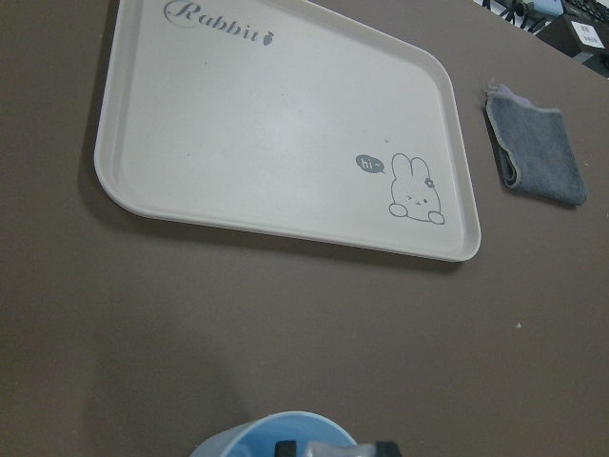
measured depth of the surface at (453, 142): 42.7 cm
straight-line distance the surface at (67, 250) to the surface at (527, 47): 59.8 cm
the surface at (235, 288) / the surface at (512, 76) distance: 44.9 cm
the surface at (512, 76) camera distance: 53.3 cm
